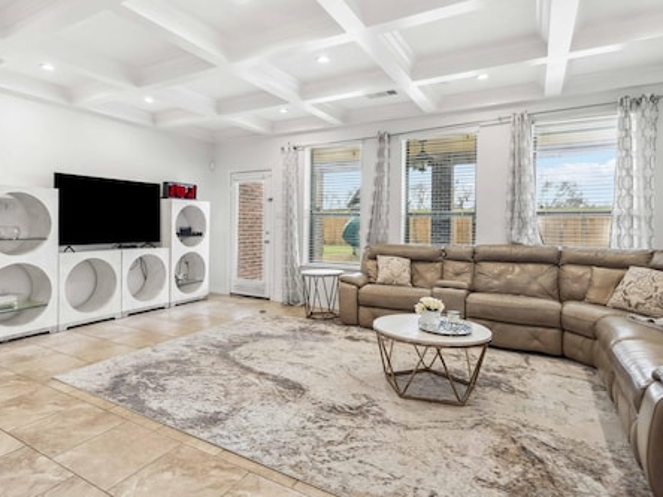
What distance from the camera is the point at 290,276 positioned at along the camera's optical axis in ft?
19.8

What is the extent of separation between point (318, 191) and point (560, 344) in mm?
3659

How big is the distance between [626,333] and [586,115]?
2.66m

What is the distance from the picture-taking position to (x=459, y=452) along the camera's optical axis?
7.26 ft

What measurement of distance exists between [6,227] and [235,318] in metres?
2.75

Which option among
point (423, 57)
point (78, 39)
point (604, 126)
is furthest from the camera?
point (604, 126)

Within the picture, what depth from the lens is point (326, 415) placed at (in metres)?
2.54

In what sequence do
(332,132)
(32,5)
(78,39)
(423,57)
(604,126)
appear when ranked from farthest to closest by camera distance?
(332,132)
(604,126)
(423,57)
(78,39)
(32,5)

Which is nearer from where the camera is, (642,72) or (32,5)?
(32,5)

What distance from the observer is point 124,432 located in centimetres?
221

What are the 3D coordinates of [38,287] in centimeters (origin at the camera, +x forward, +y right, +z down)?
(409, -329, 43)

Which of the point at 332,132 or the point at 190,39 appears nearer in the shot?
the point at 190,39

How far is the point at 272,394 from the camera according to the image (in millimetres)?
2799

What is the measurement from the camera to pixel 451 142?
5.27m

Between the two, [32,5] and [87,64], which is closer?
[32,5]

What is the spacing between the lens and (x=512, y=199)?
15.6 feet

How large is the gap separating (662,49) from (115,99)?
18.0 feet

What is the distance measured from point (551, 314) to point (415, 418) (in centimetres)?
210

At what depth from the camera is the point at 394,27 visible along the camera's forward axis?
2.88m

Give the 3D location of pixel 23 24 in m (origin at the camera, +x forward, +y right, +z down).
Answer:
(2.61, -2.29, -1.66)

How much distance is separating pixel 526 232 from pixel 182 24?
4133 millimetres

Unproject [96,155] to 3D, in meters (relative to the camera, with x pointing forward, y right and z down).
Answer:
(4.85, -3.12, -1.23)

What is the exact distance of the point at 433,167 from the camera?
5.38m
